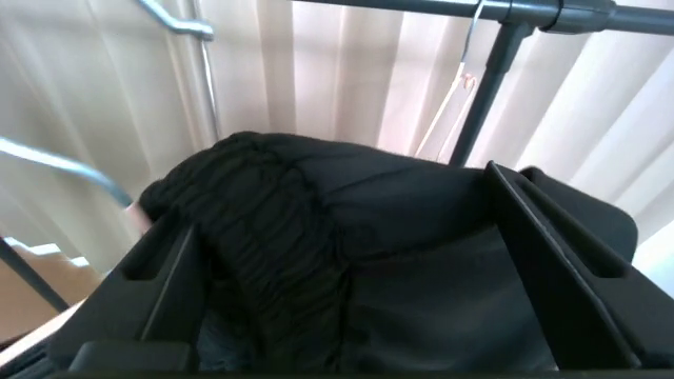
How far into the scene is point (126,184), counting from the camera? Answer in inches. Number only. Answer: 36.6
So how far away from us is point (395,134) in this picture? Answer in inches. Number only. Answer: 33.0
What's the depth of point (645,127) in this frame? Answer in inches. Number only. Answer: 32.7
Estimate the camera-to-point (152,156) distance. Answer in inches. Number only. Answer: 33.9
